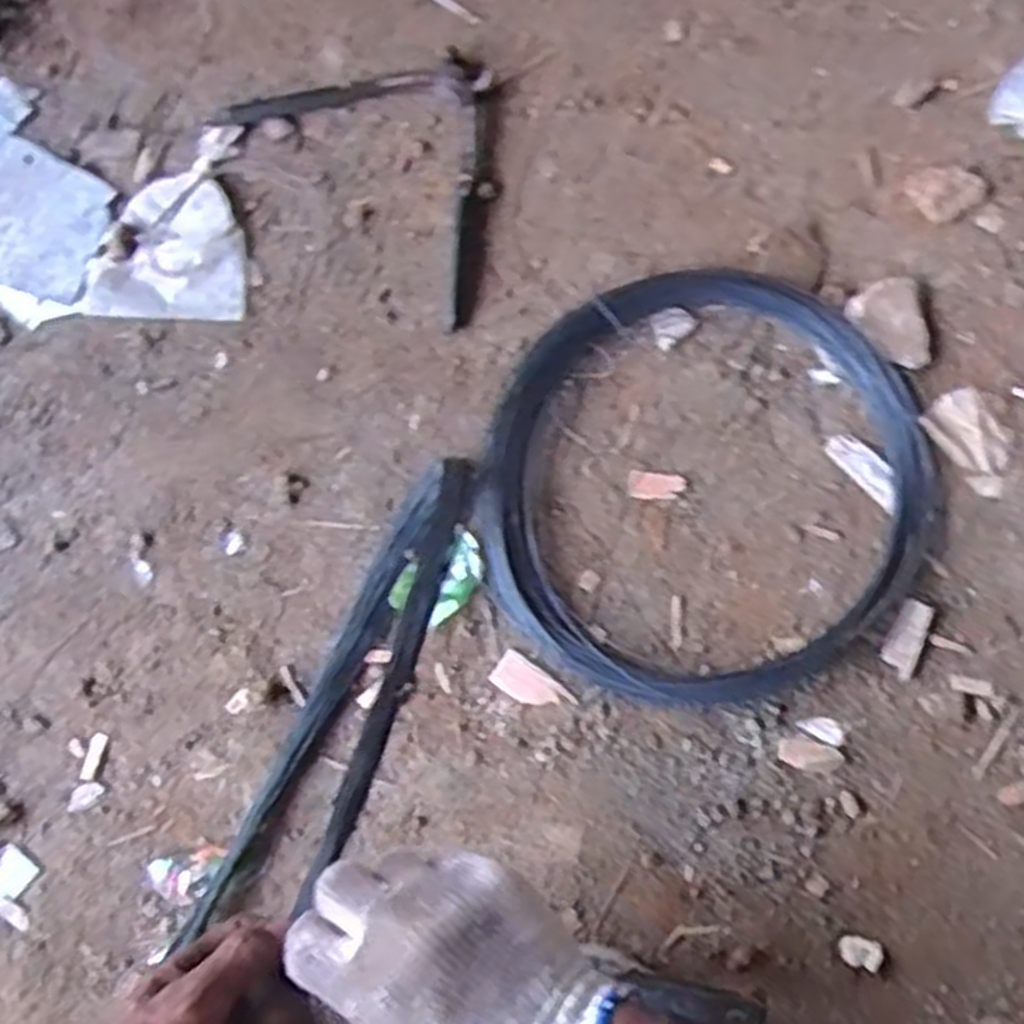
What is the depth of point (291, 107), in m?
0.752
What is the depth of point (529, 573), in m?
0.676
